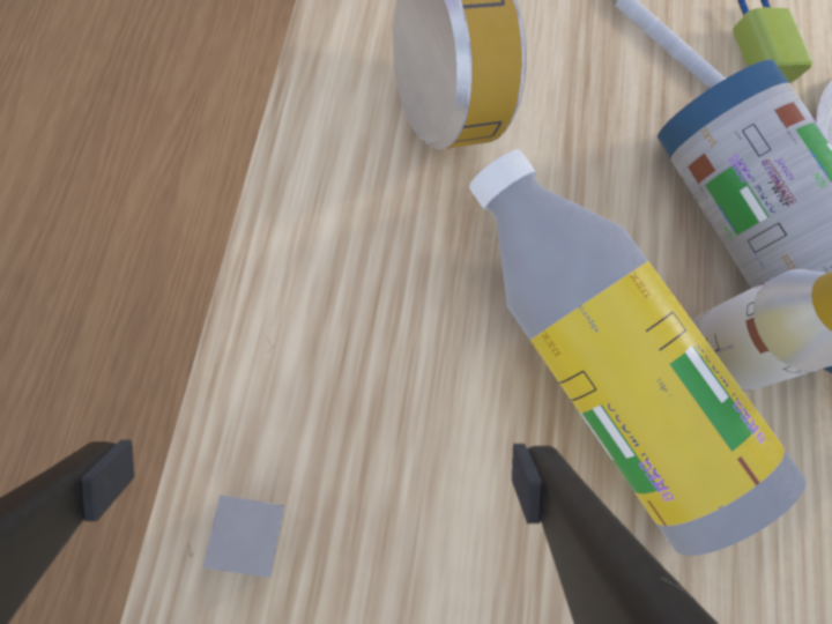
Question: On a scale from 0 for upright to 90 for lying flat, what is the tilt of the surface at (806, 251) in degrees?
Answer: Approximately 37°.

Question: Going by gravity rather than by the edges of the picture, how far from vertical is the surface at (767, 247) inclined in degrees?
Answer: Approximately 13°.

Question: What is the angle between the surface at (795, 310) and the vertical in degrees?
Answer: Approximately 28°.

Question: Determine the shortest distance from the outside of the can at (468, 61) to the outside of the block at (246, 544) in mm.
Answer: Approximately 181 millimetres.

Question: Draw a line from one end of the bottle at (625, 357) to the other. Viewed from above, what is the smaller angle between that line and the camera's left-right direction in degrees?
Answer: Approximately 55°.

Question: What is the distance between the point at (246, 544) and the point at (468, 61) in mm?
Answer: Approximately 215 millimetres.

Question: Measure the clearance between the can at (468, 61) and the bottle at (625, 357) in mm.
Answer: Approximately 12 millimetres.

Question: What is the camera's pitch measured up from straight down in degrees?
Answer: Approximately 24°.

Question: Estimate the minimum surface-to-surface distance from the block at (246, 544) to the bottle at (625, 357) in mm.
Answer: Approximately 132 millimetres.

